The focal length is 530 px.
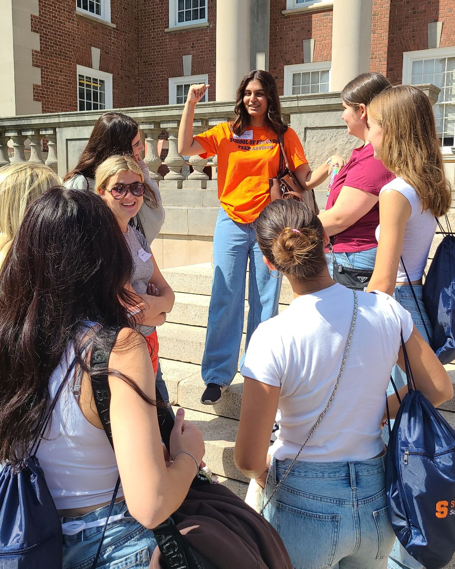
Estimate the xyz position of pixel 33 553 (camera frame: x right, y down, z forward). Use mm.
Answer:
(-417, 578, 1145)

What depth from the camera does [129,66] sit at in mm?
16172

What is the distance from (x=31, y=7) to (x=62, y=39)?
1279 mm

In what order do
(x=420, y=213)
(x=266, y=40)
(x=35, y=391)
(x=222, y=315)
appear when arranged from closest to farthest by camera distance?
(x=35, y=391) → (x=420, y=213) → (x=222, y=315) → (x=266, y=40)

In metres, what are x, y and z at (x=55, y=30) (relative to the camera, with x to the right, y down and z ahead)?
(-4.41, -6.49, 13.63)

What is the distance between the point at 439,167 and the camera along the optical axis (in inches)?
84.7

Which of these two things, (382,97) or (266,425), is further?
(382,97)

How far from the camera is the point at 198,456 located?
142cm

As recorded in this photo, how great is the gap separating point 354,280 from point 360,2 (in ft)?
34.1

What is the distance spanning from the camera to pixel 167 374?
4.06 metres

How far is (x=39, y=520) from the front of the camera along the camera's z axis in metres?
1.17

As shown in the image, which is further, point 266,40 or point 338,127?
point 266,40

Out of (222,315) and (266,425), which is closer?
(266,425)

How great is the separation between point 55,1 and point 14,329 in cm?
1471

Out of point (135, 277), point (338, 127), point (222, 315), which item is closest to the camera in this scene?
point (135, 277)

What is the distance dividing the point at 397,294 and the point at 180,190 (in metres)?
4.97

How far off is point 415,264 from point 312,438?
3.32 ft

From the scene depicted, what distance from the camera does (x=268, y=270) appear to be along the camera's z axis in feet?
10.9

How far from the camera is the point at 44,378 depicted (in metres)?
1.27

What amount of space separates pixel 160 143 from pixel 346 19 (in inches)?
249

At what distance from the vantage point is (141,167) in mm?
2875

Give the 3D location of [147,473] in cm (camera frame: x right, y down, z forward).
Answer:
(-17, 41, 117)

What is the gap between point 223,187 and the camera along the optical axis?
349 centimetres
